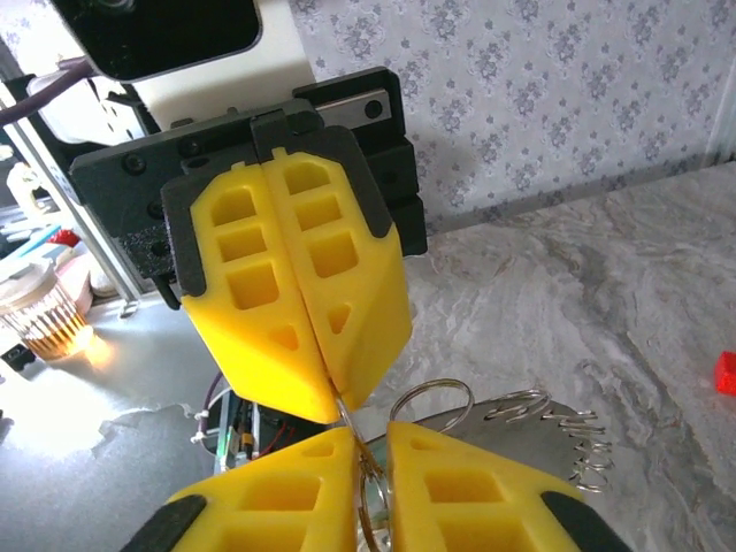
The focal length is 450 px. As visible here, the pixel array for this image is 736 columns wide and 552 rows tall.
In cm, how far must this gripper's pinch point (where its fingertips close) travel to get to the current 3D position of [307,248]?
4.5

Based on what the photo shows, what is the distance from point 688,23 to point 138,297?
0.923 metres

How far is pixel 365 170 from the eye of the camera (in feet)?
0.372

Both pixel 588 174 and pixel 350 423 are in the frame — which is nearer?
pixel 350 423

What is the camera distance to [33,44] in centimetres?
52.7

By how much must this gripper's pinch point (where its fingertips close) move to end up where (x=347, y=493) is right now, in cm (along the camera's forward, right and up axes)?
(-2.7, -0.4, 0.3)

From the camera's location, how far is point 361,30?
1.880 ft

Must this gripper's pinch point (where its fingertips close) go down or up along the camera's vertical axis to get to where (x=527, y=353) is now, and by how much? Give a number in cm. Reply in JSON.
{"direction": "down", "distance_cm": 5.0}

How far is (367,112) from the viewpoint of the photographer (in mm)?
149

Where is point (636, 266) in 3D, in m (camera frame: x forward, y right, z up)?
(0.576, 0.345, 0.013)

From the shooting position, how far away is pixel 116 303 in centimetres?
71.4

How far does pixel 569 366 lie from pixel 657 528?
0.165 meters

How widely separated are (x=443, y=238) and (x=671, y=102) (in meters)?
0.428

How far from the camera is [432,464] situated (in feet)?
0.238

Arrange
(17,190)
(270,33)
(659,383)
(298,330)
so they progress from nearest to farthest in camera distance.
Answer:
(298,330) → (270,33) → (659,383) → (17,190)

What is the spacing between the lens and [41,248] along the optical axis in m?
0.814

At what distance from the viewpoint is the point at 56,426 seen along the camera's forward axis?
53.7 centimetres

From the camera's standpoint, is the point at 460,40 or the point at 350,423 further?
the point at 460,40

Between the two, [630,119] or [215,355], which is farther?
[630,119]

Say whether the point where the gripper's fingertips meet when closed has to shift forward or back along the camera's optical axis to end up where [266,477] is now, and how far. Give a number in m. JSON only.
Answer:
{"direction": "back", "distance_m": 0.022}

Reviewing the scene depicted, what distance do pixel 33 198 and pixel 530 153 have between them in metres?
1.057

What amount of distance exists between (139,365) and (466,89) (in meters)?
0.592

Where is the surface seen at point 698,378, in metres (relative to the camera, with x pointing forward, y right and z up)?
(0.438, 0.324, -0.101)

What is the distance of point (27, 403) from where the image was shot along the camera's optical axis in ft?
1.887

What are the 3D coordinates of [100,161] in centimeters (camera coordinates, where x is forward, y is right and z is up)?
(12.3, -7.4, 3.2)

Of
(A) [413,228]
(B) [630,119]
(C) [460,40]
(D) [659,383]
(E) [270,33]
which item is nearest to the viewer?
(E) [270,33]

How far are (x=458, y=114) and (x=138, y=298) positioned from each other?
574 millimetres
